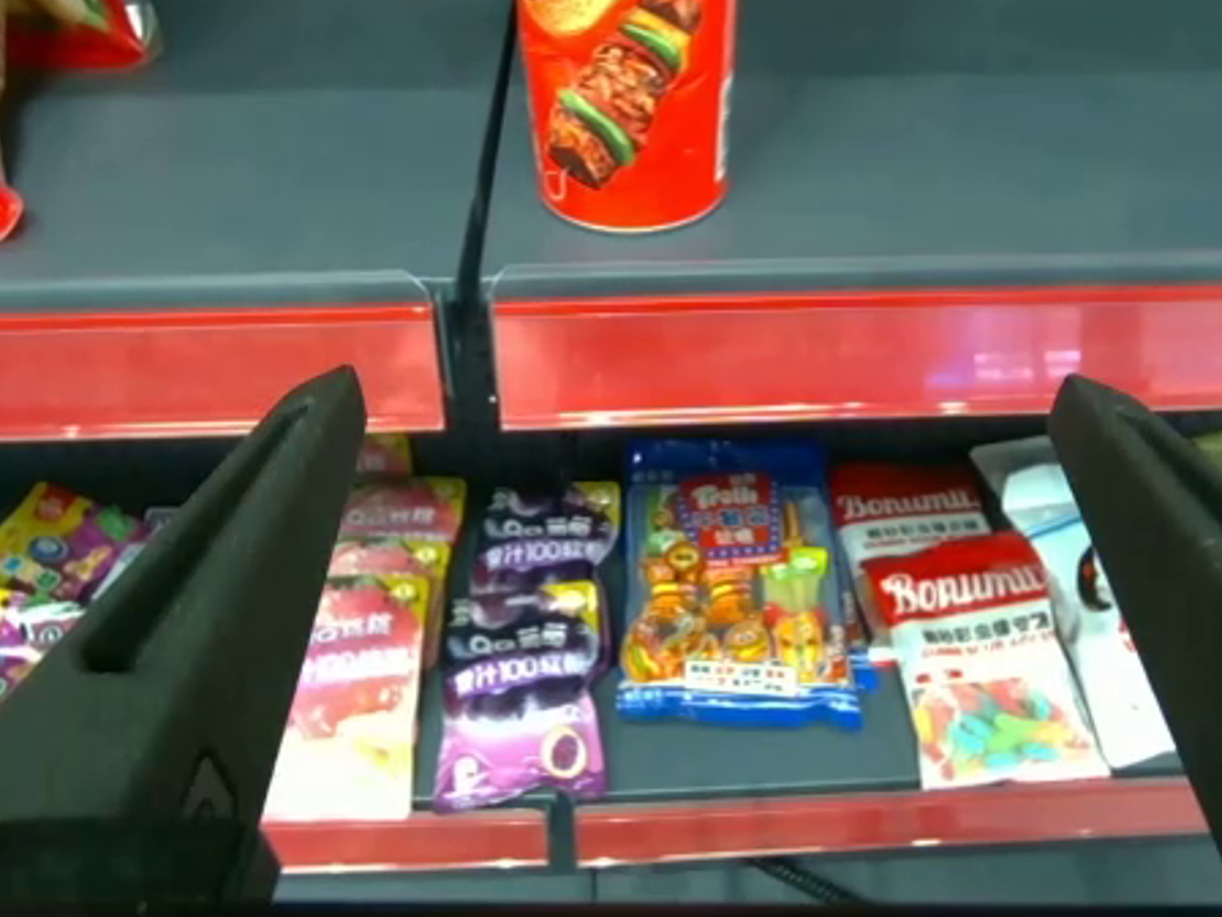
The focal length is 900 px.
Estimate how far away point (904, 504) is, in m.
0.711
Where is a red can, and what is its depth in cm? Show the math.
Location: (627, 74)
Endpoints: (529, 85), (728, 85)
Size in pixels = 728 - 529 = 199 px
True size ≈ 6.0 cm
Distance from the camera = focal length · true size / size in pixels = 900 · 6.0 / 199 = 27.1 cm
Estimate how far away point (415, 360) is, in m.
0.275
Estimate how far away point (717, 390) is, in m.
0.277
